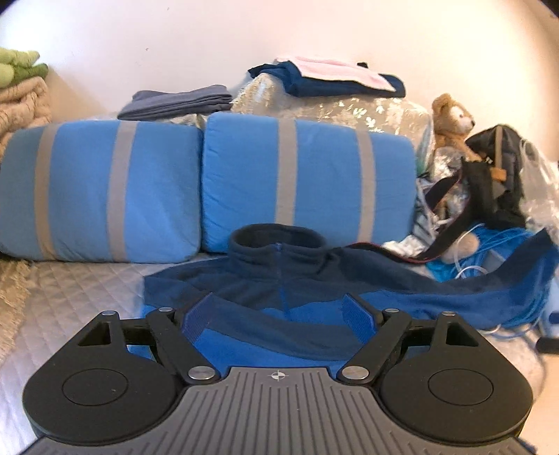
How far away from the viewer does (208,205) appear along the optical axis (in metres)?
0.569

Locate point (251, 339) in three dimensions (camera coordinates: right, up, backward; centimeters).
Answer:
(-3.9, -15.8, -36.6)

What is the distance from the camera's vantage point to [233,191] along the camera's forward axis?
56.4 cm

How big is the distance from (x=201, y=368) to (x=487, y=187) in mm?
886

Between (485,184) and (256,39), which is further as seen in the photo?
(256,39)

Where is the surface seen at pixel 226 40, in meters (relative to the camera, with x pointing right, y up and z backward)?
(-0.172, 0.654, -0.676)

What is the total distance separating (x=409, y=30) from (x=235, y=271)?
3.807 feet

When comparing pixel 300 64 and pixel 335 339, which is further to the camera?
pixel 300 64

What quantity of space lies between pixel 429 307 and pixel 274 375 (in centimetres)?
49.3

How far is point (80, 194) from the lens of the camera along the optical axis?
0.441 meters

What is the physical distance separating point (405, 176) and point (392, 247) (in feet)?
0.680

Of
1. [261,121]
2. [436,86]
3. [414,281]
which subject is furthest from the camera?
[436,86]

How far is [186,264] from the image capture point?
0.516 m

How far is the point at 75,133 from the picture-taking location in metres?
0.424

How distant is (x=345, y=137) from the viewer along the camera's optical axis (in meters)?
0.609

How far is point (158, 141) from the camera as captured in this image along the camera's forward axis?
1.678 ft

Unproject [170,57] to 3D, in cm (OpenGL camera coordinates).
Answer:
(-36.2, 59.6, -66.4)

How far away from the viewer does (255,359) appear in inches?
13.28

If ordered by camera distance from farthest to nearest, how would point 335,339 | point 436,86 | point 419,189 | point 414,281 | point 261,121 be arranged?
point 436,86, point 419,189, point 261,121, point 414,281, point 335,339

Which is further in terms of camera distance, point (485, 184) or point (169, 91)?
point (169, 91)

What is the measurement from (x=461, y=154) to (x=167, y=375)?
989 mm

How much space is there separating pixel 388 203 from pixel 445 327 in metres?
0.632

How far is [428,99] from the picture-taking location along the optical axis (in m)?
0.867
